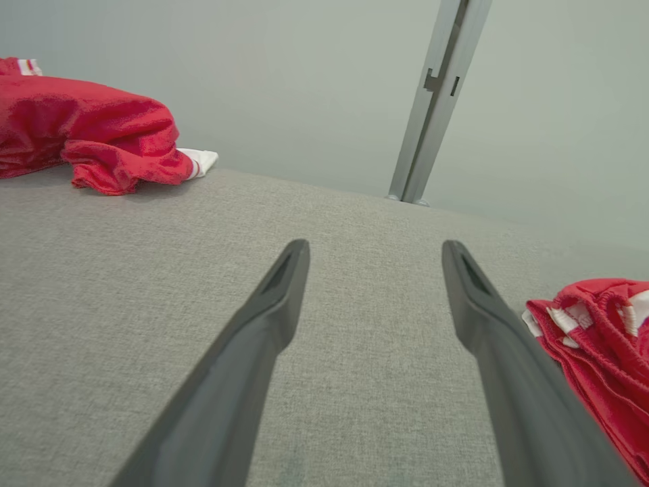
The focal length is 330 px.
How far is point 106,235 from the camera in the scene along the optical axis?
275 millimetres

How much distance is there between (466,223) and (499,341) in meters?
0.351

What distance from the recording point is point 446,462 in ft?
0.546

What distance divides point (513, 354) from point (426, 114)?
0.650m

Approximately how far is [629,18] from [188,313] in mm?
814

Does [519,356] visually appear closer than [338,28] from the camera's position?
Yes

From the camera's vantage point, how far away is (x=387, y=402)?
188 mm

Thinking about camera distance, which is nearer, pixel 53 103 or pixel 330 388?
pixel 330 388

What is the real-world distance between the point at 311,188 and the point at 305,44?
0.317m

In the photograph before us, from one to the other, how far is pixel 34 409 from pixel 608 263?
1.729 feet

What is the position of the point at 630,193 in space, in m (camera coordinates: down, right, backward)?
(-0.118, 0.721, -0.673)

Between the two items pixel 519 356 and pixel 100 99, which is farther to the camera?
pixel 100 99

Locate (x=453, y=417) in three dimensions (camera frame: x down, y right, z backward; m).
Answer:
(0.102, 0.075, -0.185)

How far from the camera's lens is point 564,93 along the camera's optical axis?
567mm

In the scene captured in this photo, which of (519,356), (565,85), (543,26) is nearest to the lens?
(519,356)

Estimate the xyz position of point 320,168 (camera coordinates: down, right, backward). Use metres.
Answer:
(-0.159, -0.008, -0.691)

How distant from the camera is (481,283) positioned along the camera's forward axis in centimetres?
8.2

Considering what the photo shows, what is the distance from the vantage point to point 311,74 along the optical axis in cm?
58.9

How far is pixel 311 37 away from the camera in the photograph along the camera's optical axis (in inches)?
21.84

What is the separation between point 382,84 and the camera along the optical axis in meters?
0.589

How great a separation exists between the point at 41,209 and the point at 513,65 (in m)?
0.704

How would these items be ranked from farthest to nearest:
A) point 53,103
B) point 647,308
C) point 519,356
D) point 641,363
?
point 53,103 > point 647,308 > point 641,363 > point 519,356

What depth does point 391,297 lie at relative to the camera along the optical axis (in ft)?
0.835
